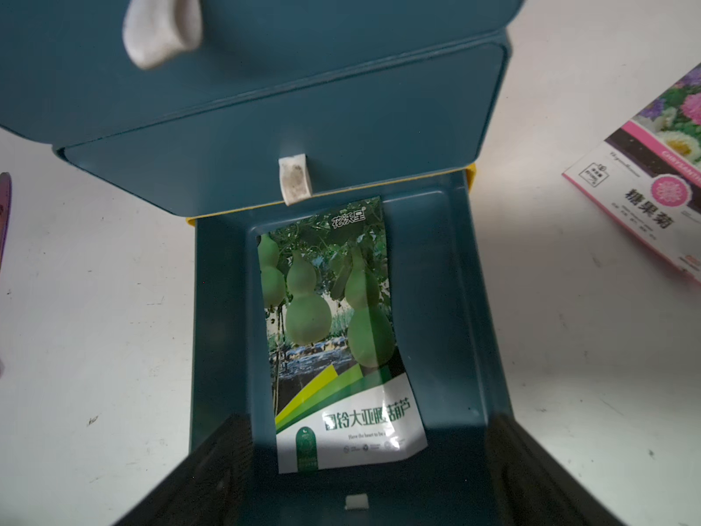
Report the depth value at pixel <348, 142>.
12.6 cm
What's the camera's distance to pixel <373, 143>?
12.9 cm
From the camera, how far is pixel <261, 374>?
23.4 cm
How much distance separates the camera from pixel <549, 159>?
22.8 cm
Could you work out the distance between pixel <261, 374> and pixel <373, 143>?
18.5 cm
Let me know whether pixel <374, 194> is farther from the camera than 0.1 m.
yep
